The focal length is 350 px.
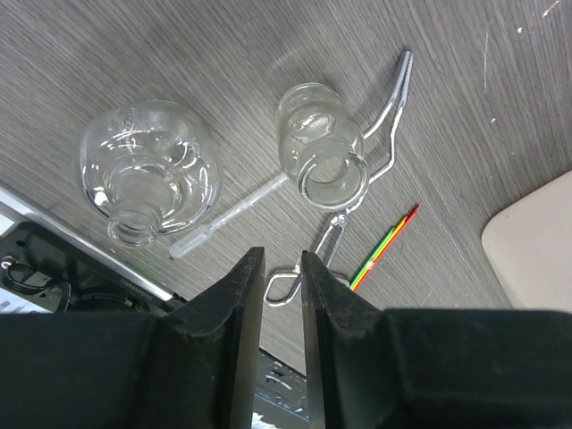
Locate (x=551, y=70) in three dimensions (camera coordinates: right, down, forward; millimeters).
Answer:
(169, -93, 220)

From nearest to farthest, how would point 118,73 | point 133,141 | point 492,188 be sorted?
point 133,141
point 118,73
point 492,188

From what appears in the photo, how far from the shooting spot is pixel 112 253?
0.279 m

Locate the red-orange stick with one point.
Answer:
(384,250)

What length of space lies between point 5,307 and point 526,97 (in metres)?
0.438

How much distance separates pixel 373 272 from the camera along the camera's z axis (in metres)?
0.321

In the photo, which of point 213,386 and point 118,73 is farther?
point 118,73

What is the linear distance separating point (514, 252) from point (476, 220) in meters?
0.040

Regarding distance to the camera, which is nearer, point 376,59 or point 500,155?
point 376,59

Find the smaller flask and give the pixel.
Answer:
[322, 157]

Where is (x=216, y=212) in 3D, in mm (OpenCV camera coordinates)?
(-52, -3, 264)

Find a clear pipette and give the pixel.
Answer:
(231,215)

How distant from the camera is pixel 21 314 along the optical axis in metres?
0.035

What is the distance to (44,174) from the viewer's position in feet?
0.759

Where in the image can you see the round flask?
(147, 171)

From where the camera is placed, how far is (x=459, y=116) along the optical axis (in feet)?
0.767

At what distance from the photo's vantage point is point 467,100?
0.227 metres

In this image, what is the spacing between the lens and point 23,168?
227mm

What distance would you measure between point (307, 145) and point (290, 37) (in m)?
0.072

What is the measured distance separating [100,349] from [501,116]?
0.899 ft

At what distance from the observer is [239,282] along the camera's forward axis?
103mm
